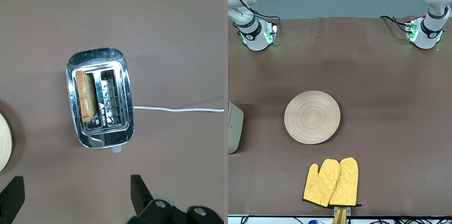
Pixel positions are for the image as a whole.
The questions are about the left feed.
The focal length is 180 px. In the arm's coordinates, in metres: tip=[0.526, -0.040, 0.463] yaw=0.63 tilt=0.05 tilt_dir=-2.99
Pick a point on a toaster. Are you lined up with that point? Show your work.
Toaster: at (100, 98)
Spot straight below the gripper: (90, 125)
Gap right in the picture ≈ 0.028 m
Gap up in the picture ≈ 0.069 m
Picture right, in the arm's axes = (cos(yaw), sin(yaw)) = (cos(0.63), sin(0.63)) = (0.808, 0.589)
Picture up, in the arm's axes = (-sin(yaw), cos(yaw)) = (-0.589, 0.808)
Move = gap right × picture right + gap up × picture up = 0.028 × (0.808, 0.589) + 0.069 × (-0.589, 0.808) = (-0.018, 0.072) m
Goal = tip + move = (0.526, -0.040) + (-0.018, 0.072) = (0.508, 0.032) m
Length of the move = √((-0.018)² + 0.072²) = 0.074 m
Lined up (within 0.02 m)? 0.074 ≥ 0.02, so no
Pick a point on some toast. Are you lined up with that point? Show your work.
Toast: at (85, 96)
Spot straight below the gripper: (90, 125)
Gap right in the picture ≈ -0.004 m
Gap up in the picture ≈ 0.075 m
Picture right, in the arm's axes = (cos(yaw), sin(yaw)) = (cos(0.63), sin(0.63)) = (0.808, 0.589)
Picture up, in the arm's axes = (-sin(yaw), cos(yaw)) = (-0.589, 0.808)
Move = gap right × picture right + gap up × picture up = -0.004 × (0.808, 0.589) + 0.075 × (-0.589, 0.808) = (-0.047, 0.058) m
Goal = tip + move = (0.526, -0.040) + (-0.047, 0.058) = (0.479, 0.018) m
Length of the move = √((-0.047)² + 0.058²) = 0.075 m
Lined up (within 0.02 m)? 0.075 ≥ 0.02, so no
